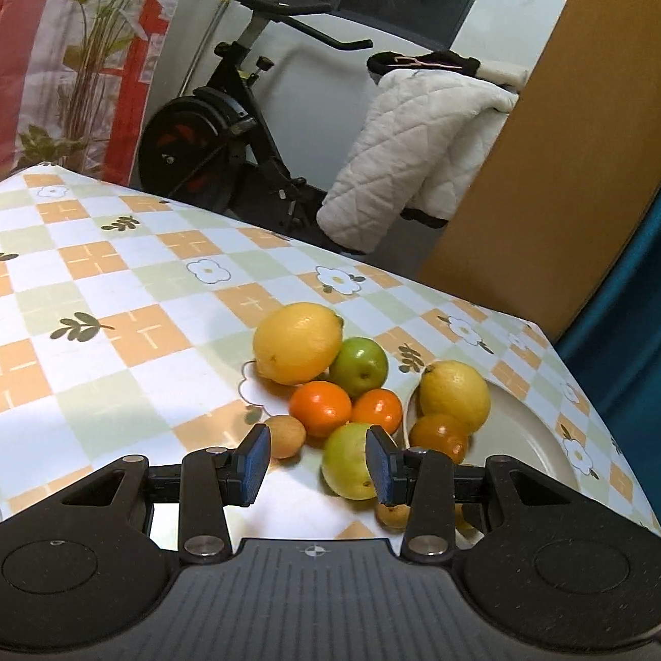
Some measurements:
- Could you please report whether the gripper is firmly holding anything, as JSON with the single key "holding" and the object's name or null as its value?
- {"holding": null}
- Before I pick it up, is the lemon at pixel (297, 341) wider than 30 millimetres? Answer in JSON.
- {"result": true}
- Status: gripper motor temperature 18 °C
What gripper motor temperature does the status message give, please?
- It gives 18 °C.
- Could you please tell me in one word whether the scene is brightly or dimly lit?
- Brightly
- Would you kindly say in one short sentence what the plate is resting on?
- The plate is resting on a table covered with a checked, floral tablecloth.
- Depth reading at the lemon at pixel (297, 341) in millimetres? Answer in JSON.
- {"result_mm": 249}
